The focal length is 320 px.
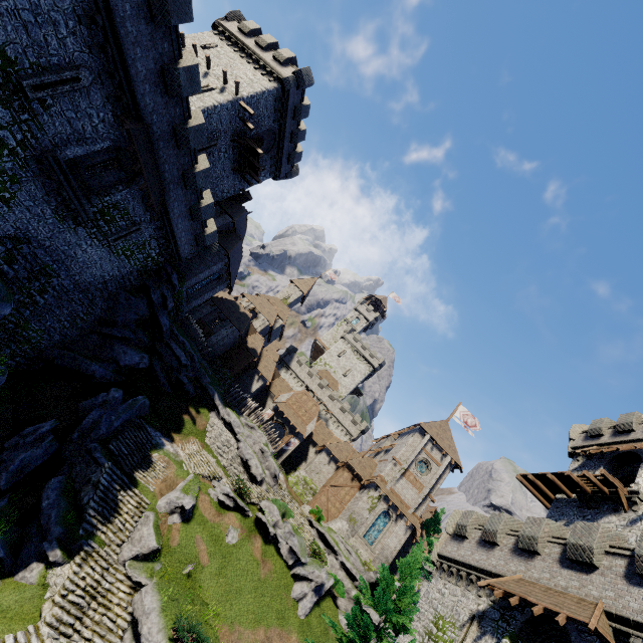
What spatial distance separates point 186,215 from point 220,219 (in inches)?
377

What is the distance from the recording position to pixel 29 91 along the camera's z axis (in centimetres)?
1316

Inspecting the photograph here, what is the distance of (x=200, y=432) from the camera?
104 feet

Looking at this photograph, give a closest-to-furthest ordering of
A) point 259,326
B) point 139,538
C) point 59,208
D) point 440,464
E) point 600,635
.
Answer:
point 600,635 < point 59,208 < point 139,538 < point 440,464 < point 259,326

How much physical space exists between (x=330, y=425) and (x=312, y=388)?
7.41 meters

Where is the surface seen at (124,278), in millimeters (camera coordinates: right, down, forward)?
(-14987, -3241, 24406)

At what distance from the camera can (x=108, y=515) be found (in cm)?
1812

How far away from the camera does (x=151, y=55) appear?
15.0m

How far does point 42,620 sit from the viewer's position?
43.1ft

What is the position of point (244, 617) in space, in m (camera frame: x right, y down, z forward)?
(-4.77, 18.36, 19.95)

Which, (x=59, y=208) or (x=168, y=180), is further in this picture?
(x=168, y=180)

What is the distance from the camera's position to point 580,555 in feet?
46.3

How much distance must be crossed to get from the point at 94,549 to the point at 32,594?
2662 mm

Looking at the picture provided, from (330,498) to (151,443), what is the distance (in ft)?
71.5

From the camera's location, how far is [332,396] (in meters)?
60.4

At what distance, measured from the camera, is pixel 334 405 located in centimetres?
6019

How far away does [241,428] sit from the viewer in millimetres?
33844

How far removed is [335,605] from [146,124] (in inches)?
1461

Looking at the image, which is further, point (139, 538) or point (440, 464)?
point (440, 464)

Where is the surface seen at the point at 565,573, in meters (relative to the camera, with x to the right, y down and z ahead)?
(10.92, 11.28, 14.41)

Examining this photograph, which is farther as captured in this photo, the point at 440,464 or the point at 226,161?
the point at 440,464

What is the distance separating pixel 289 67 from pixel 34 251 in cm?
2620

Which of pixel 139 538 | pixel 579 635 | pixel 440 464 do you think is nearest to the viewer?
pixel 579 635
